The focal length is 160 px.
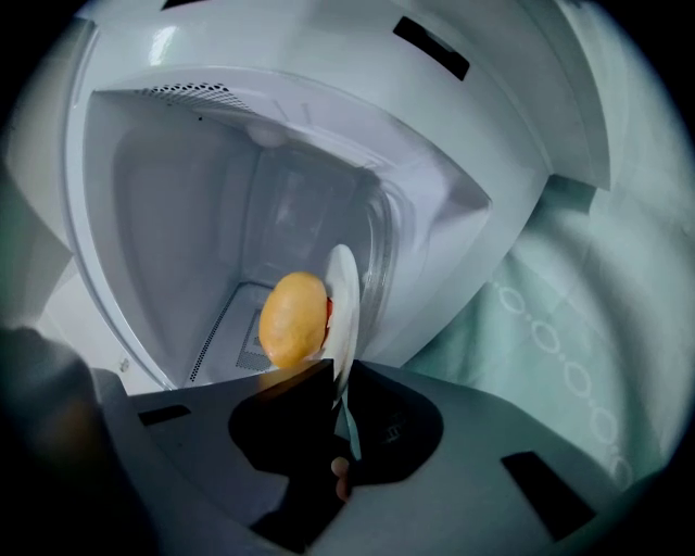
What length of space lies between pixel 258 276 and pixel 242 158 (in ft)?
0.75

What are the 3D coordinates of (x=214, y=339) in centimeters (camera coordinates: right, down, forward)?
(-20.8, 9.4, 20.8)

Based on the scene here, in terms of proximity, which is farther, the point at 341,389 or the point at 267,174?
the point at 267,174

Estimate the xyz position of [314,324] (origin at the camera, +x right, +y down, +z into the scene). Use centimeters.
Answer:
(-2.8, 3.8, 13.6)

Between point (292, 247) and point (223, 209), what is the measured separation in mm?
140

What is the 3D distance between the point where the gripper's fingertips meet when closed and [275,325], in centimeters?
6.3

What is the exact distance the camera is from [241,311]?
0.927 ft

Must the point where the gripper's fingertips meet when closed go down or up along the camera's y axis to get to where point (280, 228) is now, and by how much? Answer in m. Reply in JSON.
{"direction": "up", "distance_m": 0.146}

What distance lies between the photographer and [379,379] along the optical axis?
7.5 centimetres

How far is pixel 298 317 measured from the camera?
13.3cm

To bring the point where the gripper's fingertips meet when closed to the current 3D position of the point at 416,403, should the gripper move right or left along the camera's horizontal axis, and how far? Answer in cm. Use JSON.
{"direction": "right", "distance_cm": 3.5}

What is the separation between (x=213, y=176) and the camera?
14.0 cm

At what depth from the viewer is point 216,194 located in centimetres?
16.2

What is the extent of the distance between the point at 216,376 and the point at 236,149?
298mm

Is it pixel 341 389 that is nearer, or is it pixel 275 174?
pixel 341 389

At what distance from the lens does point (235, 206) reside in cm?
21.2

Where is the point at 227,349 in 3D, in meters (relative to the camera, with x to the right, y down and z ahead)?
(-0.189, 0.110, 0.214)

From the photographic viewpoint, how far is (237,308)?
279mm

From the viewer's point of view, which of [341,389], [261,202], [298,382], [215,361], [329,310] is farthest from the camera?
[261,202]

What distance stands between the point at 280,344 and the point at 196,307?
0.574ft

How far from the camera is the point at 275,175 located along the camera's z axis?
0.748ft

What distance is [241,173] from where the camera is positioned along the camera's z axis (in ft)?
0.62

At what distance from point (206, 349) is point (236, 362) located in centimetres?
4.8

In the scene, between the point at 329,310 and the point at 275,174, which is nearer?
the point at 329,310

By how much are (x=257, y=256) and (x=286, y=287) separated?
0.703ft

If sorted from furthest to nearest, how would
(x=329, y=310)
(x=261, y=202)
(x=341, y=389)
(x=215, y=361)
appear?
1. (x=261, y=202)
2. (x=215, y=361)
3. (x=329, y=310)
4. (x=341, y=389)

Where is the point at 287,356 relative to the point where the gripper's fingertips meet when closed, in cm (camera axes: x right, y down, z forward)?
(-4.6, 1.5, 2.6)
